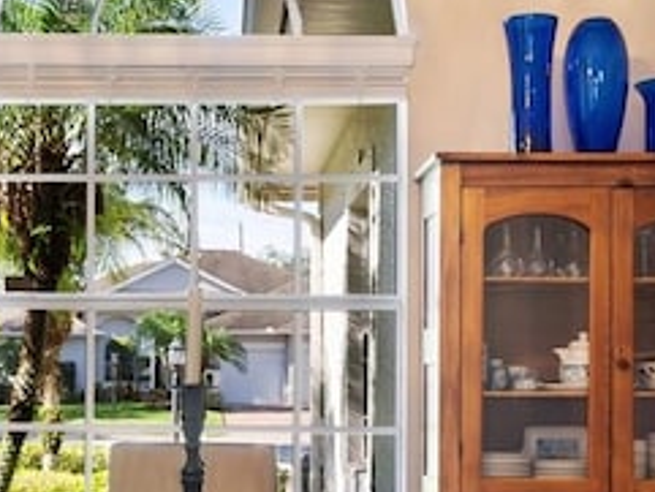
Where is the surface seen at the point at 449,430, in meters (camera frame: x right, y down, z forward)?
(0.31, 0.48, 3.10)

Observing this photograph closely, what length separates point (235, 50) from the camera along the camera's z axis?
3.56 m

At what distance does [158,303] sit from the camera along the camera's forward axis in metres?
3.56

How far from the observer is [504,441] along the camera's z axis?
3140 mm

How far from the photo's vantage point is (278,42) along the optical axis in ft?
11.7

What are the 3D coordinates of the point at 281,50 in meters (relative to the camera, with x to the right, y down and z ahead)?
(-0.14, -0.57, 3.58)

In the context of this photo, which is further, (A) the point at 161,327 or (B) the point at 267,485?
(A) the point at 161,327

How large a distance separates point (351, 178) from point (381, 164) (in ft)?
0.33

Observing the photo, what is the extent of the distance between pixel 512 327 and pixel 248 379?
0.85m

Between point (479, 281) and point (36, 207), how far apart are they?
4.41ft

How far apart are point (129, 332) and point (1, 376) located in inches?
15.9

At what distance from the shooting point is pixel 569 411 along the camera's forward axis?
316 cm

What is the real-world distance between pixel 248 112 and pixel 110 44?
0.46 meters

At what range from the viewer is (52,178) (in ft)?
11.6

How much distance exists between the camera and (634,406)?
3.16m

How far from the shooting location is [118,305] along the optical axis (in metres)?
3.55

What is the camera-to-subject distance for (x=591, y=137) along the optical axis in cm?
328

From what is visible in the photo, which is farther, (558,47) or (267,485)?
(558,47)

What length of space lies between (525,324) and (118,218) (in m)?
1.25

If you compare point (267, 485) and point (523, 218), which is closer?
point (267, 485)

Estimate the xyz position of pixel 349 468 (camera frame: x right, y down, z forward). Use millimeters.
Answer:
(65, 672, 3584)
